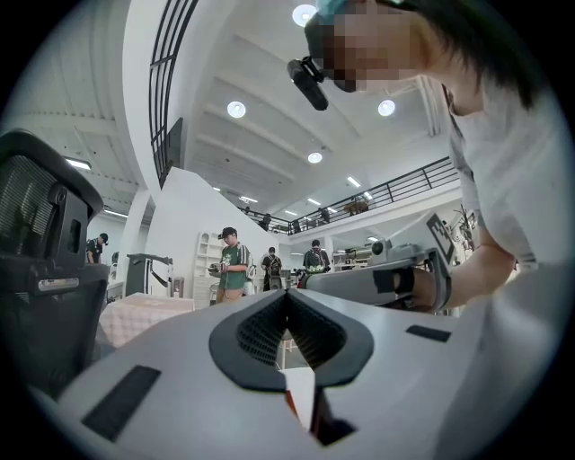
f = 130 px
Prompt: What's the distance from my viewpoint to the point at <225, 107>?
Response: about 3026 millimeters

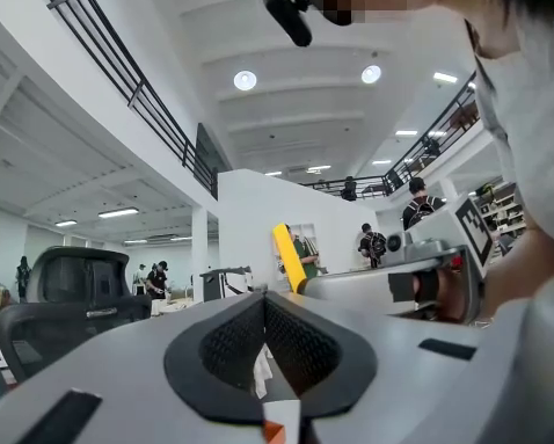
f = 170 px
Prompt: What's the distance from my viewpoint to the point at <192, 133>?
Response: about 3473 millimeters

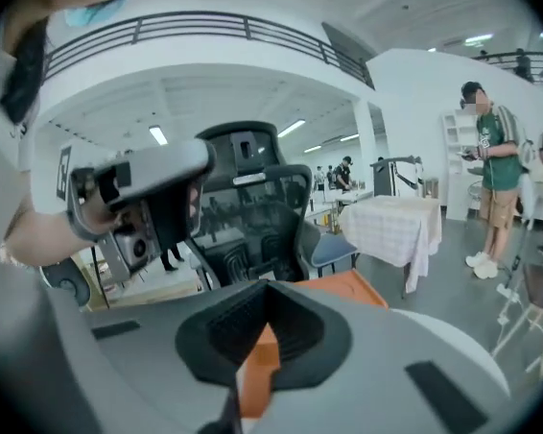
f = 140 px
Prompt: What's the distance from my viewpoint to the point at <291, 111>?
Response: about 2889 millimeters

